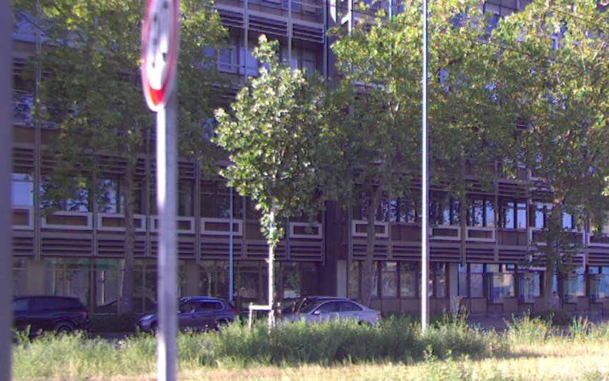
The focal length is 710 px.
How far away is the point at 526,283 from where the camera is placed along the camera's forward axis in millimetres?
44556

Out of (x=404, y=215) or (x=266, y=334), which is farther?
(x=404, y=215)

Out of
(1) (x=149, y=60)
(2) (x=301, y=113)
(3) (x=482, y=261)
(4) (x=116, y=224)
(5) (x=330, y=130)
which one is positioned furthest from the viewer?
(3) (x=482, y=261)

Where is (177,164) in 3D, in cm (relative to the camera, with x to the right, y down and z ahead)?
(-556, -101, 3314)

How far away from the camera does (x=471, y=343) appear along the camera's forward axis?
13.7 m

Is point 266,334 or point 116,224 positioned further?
point 116,224

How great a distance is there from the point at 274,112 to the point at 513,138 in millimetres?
24600

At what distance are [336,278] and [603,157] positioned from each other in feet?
51.3

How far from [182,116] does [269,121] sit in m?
15.3

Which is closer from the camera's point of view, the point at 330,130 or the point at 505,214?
the point at 330,130

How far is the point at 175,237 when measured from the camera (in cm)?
3904

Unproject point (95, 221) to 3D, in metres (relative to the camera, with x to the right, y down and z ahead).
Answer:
(-10.08, 1.54, 36.66)

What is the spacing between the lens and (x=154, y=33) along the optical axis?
6.96 feet

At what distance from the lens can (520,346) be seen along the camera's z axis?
1373 cm

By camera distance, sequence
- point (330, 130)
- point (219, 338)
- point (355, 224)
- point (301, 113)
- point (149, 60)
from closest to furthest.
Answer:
point (149, 60)
point (219, 338)
point (301, 113)
point (330, 130)
point (355, 224)

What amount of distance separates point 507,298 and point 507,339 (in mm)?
30633

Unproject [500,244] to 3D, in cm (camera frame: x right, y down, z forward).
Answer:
(1246, 318, 4383)

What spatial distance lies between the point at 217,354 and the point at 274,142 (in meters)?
4.82

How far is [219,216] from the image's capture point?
3900 centimetres

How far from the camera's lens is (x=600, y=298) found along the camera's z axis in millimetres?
46786

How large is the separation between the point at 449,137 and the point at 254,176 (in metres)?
17.4

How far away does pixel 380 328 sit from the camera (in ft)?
43.5

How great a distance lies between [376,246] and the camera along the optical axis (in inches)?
1582
